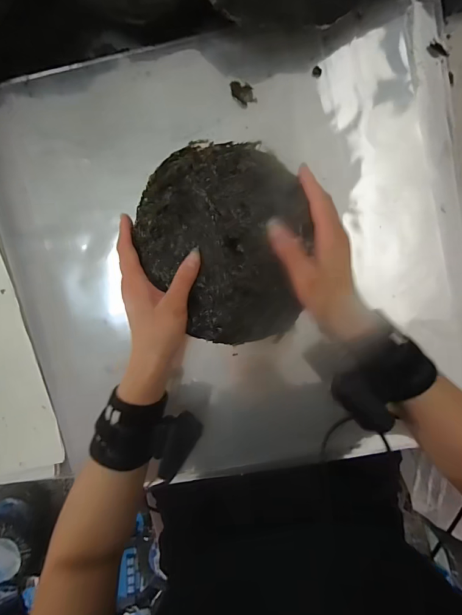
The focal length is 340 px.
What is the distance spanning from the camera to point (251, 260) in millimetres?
370

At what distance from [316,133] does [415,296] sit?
0.223 meters

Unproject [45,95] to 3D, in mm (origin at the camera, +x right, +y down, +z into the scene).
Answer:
(-211, -241, 391)

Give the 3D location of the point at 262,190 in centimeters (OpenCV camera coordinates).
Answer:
(3.4, -12.4, 36.5)

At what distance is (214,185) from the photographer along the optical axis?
361 millimetres

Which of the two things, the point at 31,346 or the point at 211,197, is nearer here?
the point at 211,197

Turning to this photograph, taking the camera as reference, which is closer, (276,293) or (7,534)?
(276,293)

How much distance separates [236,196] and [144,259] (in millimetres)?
116

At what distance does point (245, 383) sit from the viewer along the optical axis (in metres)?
0.659

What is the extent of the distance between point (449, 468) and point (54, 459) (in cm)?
45.4

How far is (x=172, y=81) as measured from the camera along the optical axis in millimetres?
392

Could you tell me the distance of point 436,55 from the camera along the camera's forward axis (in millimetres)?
386

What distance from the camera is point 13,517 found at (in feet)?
3.780

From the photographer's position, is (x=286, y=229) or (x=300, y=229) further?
(x=300, y=229)

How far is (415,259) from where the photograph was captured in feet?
1.326

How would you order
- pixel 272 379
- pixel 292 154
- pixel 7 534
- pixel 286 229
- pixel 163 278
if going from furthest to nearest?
pixel 7 534 > pixel 272 379 > pixel 292 154 > pixel 163 278 > pixel 286 229

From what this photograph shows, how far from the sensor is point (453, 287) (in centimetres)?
41.0

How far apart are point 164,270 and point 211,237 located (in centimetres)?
6.0

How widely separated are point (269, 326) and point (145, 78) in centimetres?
31.4

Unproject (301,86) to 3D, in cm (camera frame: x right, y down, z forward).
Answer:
(7.8, -24.6, 38.3)

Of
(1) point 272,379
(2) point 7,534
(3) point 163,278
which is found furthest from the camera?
(2) point 7,534

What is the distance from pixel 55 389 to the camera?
0.436 metres

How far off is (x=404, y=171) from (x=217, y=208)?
0.219m
